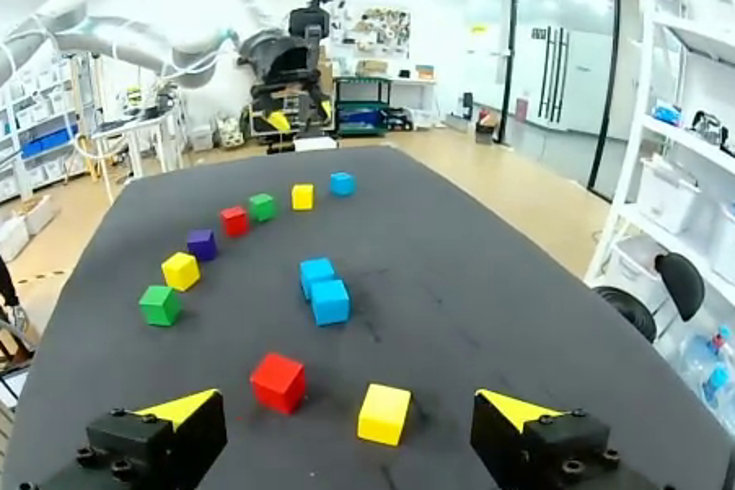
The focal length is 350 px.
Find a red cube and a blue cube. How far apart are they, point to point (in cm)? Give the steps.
Red cube: at (279, 383), depth: about 23.2 cm
Blue cube: at (330, 301), depth: about 31.2 cm
Difference across the image: about 6.1 cm
Depth difference = 31.2 - 23.2 = 8.0 cm
Straight-line distance = sqrt(difference across the image^2 + depth difference^2) = sqrt(6.1^2 + 8.0^2) = 10.1 cm
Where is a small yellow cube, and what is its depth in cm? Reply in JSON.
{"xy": [305, 189], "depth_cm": 52.2}
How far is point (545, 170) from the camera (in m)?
3.35
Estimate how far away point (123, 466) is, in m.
0.05
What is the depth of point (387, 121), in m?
4.17
